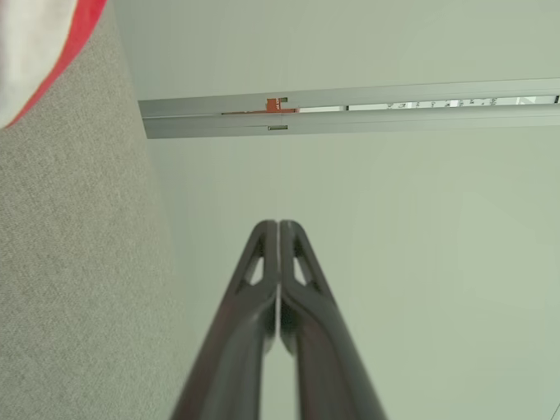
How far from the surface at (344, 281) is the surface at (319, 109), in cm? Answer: ~38.3 cm.
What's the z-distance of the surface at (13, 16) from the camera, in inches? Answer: ~4.1 in.
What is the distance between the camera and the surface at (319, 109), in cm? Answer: ~69.1 cm.
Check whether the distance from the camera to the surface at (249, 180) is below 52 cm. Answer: No.
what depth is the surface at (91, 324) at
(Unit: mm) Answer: ~260 mm.
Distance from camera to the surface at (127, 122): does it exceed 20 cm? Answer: Yes.
